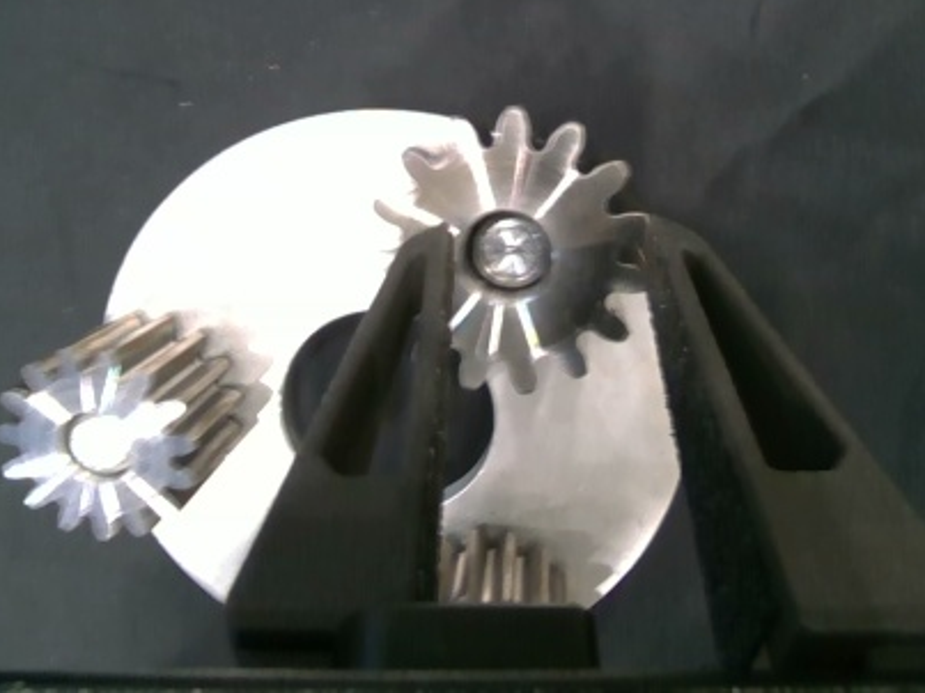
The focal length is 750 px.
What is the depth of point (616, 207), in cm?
16.1
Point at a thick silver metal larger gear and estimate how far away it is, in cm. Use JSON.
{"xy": [515, 198], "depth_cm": 12.1}
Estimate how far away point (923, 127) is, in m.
0.152
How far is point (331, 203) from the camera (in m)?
0.152
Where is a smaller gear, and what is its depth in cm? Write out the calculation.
Position in the image: (127, 430)
Endpoints: (27, 494), (211, 356)
Span in the image = sqrt((211 - 27)^2 + (494 - 356)^2) = 230 px
Physical span ≈ 4.5 cm
Distance from the camera = focal length * physical span / span in the image = 750 * 4.5 / 230 = 14.7 cm
